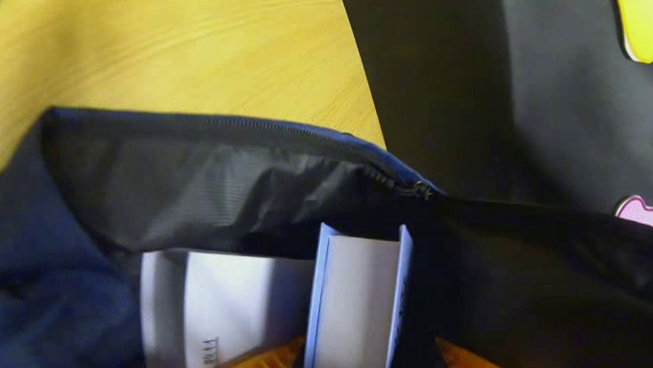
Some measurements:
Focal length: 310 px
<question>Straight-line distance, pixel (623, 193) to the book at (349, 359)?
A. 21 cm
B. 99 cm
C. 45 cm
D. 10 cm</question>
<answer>C</answer>
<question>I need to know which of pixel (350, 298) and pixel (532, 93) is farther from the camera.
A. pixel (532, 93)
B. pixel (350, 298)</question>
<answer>A</answer>
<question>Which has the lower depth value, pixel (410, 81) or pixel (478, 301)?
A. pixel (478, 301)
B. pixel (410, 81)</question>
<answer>A</answer>
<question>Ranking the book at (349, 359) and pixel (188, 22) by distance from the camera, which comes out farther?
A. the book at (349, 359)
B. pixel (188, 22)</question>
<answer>B</answer>
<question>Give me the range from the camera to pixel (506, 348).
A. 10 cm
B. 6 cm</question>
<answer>A</answer>
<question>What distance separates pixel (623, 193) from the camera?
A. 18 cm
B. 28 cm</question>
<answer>B</answer>
